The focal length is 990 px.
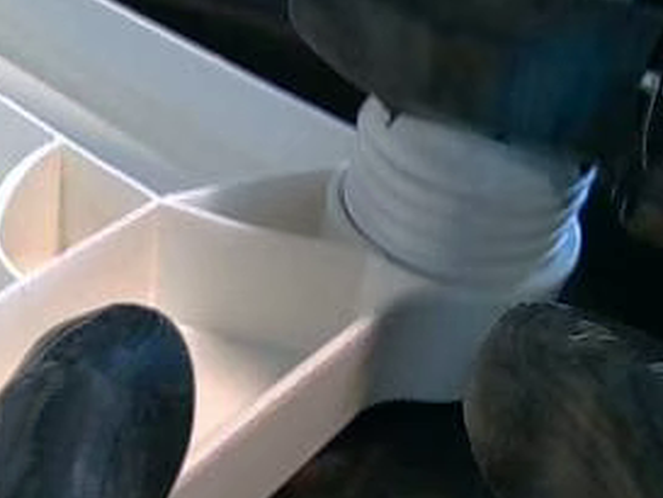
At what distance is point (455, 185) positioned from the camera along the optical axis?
17.6cm

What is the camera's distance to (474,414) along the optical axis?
0.336 ft

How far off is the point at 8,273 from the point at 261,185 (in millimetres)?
52

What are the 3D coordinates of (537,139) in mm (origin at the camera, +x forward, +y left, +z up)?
(162, -33, 17)

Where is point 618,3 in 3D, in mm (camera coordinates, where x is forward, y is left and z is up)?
(152, -42, 36)

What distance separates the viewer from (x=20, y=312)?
0.153 m

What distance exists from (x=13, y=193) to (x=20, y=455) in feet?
0.442

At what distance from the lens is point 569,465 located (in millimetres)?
79

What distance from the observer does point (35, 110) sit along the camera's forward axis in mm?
252

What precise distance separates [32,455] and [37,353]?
2.2cm

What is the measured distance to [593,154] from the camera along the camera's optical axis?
16.1 cm

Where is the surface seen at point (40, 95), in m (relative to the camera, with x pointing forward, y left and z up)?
(0.258, 0.076, 0.041)

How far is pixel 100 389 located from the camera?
7.6 cm

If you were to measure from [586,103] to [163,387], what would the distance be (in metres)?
0.094

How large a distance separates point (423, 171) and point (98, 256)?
59 millimetres

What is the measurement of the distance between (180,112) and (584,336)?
0.555ft

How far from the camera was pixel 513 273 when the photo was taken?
18.9cm

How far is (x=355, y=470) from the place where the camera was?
0.191 meters
